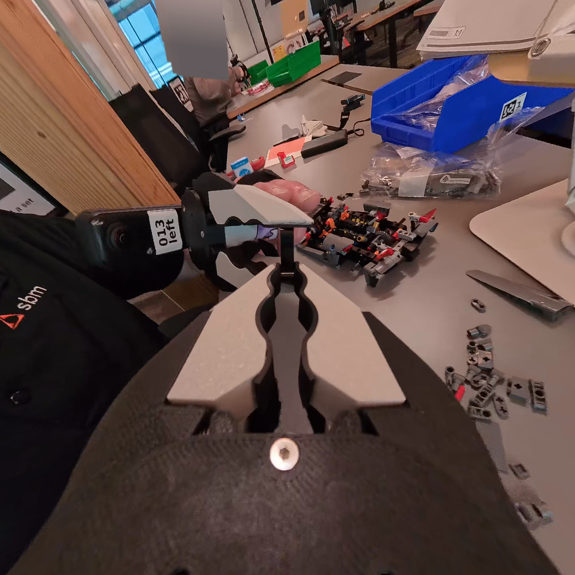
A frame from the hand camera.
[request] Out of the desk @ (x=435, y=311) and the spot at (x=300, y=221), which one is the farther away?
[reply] The desk @ (x=435, y=311)
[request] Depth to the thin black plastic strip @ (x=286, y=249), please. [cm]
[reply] Approx. 13.5cm
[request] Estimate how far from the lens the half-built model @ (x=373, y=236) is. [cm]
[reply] Approx. 35.1cm
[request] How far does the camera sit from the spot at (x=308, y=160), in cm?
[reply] Approx. 67.6cm
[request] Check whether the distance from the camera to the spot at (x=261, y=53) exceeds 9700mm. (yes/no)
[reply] No
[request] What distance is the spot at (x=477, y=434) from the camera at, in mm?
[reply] Approx. 57mm
